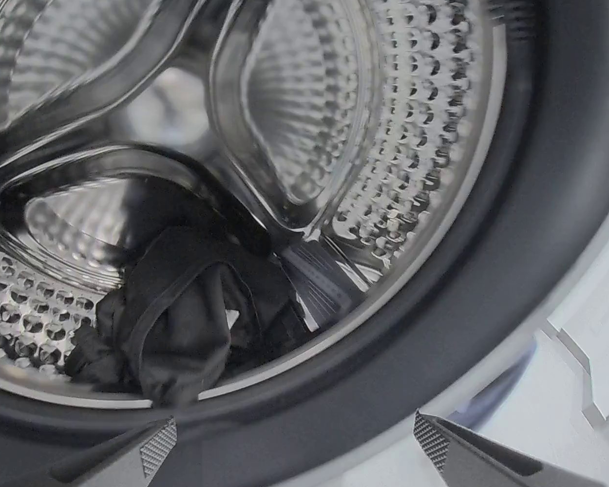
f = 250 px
nearer the camera, point (452, 348) or the black garment at (184, 321): Point (452, 348).
point (125, 91) minus point (521, 274) depth: 8.7 cm.
further back: point (176, 242) or point (440, 344): Point (176, 242).
point (395, 336) z-depth: 14.9 cm.
range to point (210, 406): 13.3 cm.
point (440, 344) to the black garment at (184, 321) straight line: 17.3 cm.
